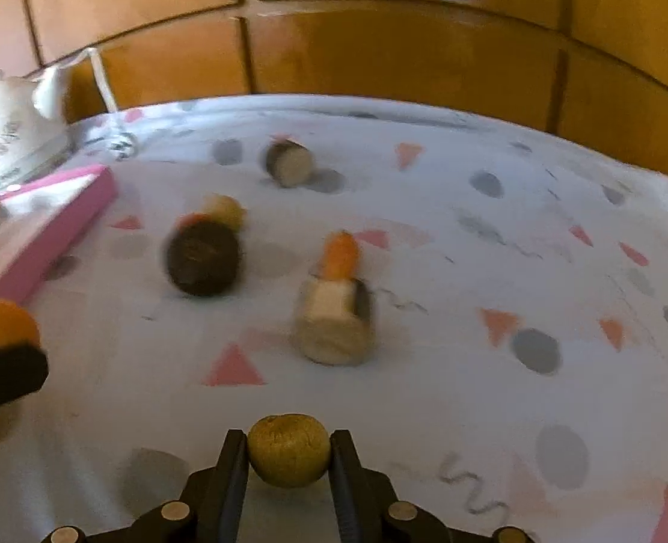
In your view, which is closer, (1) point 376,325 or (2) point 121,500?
(2) point 121,500

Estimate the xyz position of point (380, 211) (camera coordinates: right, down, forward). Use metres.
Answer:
(0.034, -0.043, 0.261)

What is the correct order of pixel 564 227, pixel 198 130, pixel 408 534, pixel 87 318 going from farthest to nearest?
1. pixel 198 130
2. pixel 564 227
3. pixel 87 318
4. pixel 408 534

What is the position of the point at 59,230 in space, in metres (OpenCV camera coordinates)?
(-0.194, -0.040, 0.214)

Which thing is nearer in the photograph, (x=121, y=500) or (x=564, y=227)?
(x=121, y=500)

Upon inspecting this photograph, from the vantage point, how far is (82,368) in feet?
0.480

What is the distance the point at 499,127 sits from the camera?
39.2 centimetres

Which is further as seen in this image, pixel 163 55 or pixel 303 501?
pixel 163 55

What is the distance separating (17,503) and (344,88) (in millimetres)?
491

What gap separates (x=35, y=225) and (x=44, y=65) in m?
0.415

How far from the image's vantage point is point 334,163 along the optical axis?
1.025 feet

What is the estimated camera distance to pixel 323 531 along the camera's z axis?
100 mm

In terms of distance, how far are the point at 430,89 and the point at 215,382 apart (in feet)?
1.360

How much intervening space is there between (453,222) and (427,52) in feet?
0.860

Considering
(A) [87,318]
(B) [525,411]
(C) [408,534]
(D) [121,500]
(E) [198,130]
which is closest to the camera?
(C) [408,534]

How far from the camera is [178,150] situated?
0.345 m

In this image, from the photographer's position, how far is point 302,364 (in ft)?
0.514

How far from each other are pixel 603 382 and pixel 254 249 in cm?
21.6

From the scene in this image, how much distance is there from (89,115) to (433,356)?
2.033 ft

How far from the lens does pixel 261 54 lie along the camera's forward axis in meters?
0.413

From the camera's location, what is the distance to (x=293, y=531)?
0.100 m

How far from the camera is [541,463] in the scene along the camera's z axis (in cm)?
12.0

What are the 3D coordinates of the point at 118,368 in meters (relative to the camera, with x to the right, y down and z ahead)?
(-0.101, 0.043, 0.149)
